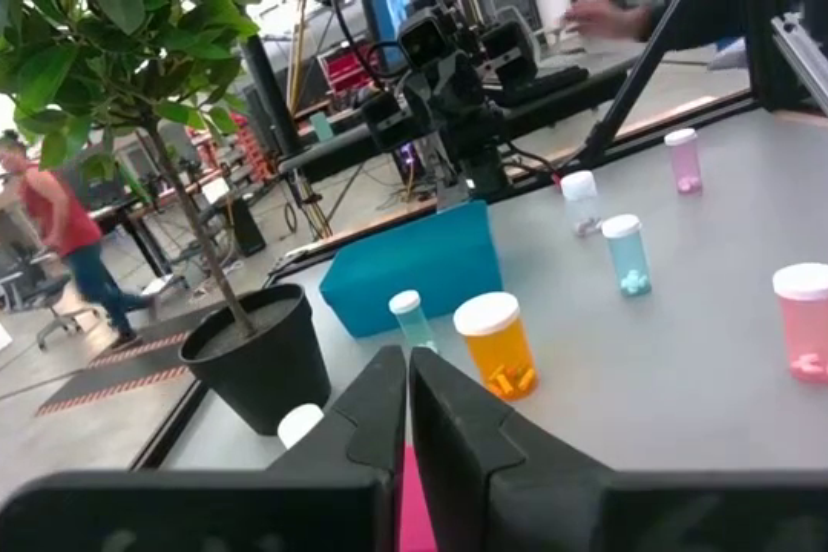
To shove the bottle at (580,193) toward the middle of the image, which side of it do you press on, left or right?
right
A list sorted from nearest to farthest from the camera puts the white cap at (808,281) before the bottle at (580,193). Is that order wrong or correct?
correct
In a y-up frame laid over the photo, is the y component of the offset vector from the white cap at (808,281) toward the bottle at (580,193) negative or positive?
positive
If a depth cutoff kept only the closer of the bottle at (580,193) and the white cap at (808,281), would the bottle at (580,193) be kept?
no
